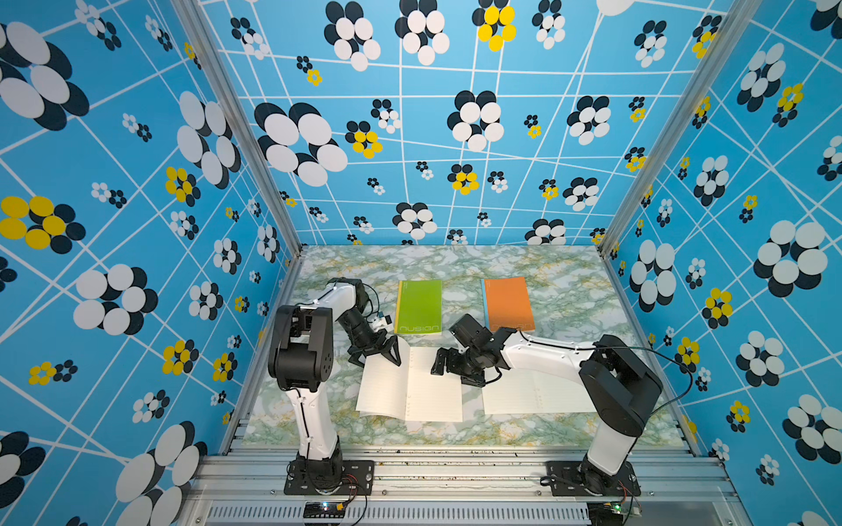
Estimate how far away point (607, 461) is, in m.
0.612
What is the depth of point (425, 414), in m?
0.844
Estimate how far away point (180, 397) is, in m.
0.708
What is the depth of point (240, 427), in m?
0.851
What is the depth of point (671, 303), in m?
0.941
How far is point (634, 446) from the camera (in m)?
0.565
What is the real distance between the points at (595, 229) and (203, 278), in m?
1.252
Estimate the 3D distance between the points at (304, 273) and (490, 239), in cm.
70.1
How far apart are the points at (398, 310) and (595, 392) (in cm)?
67.2
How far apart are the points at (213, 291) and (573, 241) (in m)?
1.200
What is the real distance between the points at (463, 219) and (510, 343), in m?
0.644
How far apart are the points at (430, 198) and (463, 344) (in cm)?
56.5
